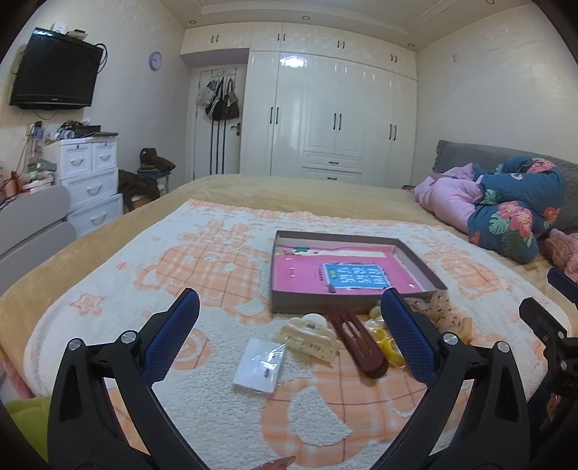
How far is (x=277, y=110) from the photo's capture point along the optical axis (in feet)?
8.134

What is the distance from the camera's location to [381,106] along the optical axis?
8.043ft

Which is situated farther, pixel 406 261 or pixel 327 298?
pixel 406 261

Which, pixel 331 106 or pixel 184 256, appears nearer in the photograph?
pixel 184 256

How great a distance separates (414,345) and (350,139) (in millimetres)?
2923

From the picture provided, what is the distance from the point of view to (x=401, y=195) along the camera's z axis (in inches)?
62.65

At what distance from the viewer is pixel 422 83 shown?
2.167 metres

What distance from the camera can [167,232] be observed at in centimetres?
49.7

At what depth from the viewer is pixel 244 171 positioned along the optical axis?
8.924 feet

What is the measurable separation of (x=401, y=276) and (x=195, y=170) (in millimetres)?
3428

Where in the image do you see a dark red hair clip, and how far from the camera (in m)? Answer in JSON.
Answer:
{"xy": [356, 342], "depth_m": 0.229}

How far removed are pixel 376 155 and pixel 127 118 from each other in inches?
116.88

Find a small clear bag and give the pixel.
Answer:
(260, 364)

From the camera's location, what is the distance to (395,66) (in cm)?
222.6

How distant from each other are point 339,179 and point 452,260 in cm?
243.9

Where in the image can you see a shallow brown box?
[356, 307]

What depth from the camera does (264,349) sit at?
0.214 meters

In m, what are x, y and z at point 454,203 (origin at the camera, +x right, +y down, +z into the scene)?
(0.768, -0.125, 0.813)

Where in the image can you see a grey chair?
[33, 227]

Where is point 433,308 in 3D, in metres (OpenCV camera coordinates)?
(0.207, 0.111, 0.256)

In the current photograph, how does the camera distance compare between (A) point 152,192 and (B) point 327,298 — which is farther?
(A) point 152,192
